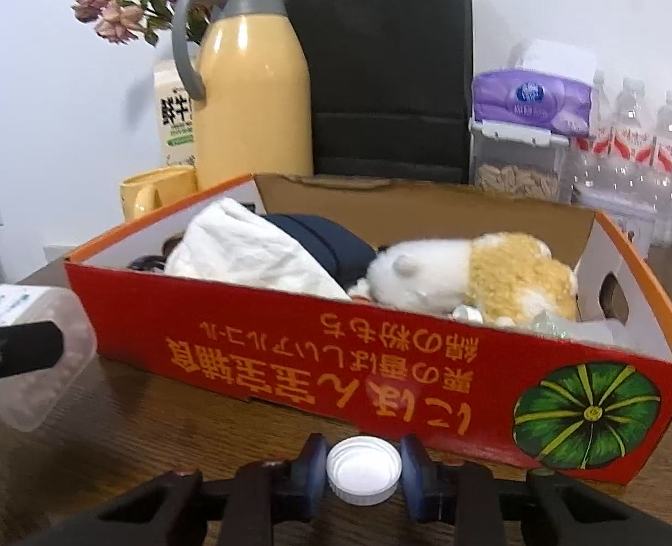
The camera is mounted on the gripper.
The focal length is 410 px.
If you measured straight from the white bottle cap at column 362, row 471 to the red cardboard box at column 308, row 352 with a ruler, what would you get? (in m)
~0.065 m.
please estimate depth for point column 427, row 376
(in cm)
~14.8 cm.
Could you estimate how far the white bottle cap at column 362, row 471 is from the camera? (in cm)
~10.8 cm.
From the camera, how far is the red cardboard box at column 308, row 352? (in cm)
~16.5 cm.
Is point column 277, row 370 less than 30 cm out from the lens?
Yes.
